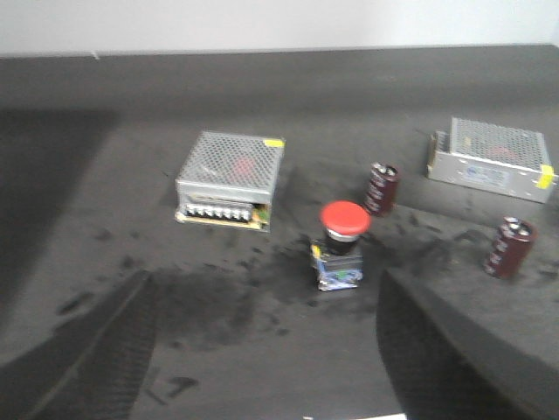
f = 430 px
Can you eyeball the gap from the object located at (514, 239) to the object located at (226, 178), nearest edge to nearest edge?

8.1 inches

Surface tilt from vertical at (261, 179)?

88°

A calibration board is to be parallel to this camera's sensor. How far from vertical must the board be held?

39°

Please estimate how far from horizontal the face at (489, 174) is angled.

90°

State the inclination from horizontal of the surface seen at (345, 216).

7°

